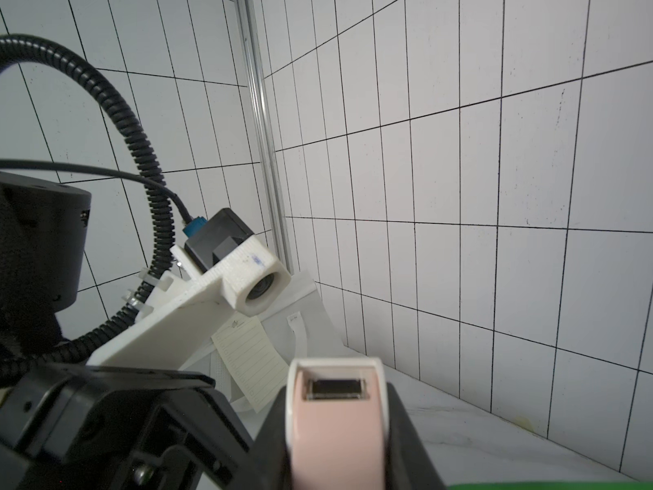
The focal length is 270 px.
From the lens, the spot at pixel x=107, y=291 is about 52 cm away.
From the lens, the spot at pixel x=129, y=208 is about 53 cm away.
From the lens, the spot at pixel x=370, y=218 is about 55 cm away.
From the lens, the spot at pixel x=258, y=218 is about 73 cm away.
From the lens, the spot at pixel x=94, y=360 is about 12 cm away.
From the lens, the spot at pixel x=153, y=392 is about 11 cm away.
Looking through the camera, the spot at pixel x=364, y=81 is about 49 cm away.
The 3D distance between the spot at pixel x=94, y=360 and the spot at pixel x=258, y=218 comes to 63 cm.
